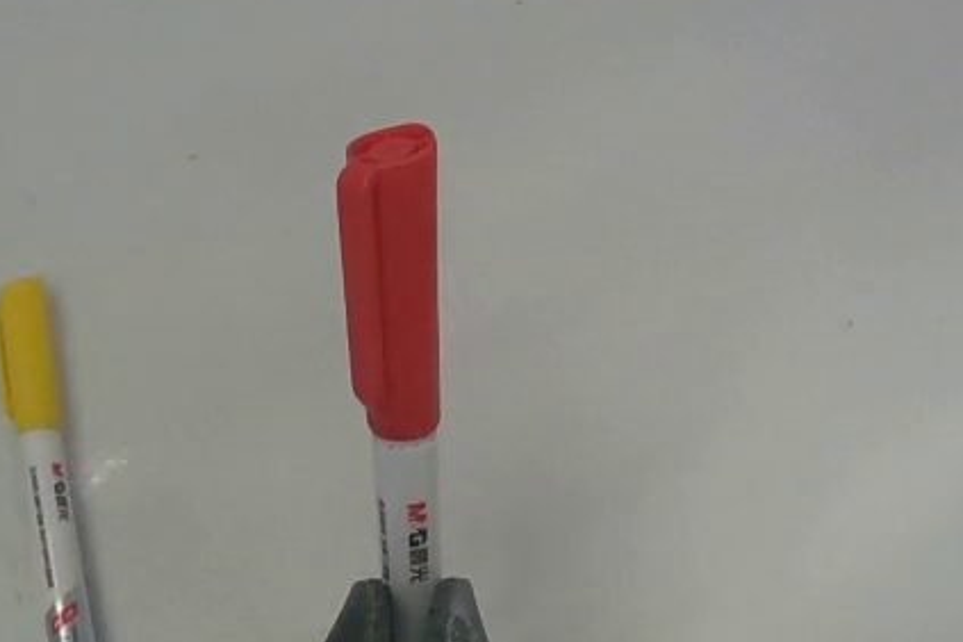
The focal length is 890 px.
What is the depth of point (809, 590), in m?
0.277
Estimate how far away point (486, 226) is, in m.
0.284
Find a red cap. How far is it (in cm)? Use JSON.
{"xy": [388, 180], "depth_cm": 10.5}
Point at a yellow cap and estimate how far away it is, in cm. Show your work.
Position in the image: (23, 310)
Edge pixels: (18, 281), (35, 428)
Apparent size = sqrt((35 - 18)^2 + (428 - 281)^2) = 148 px
True size ≈ 4.0 cm
Distance = focal length * true size / apparent size = 890 * 4.0 / 148 = 24.1 cm
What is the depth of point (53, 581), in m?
0.218
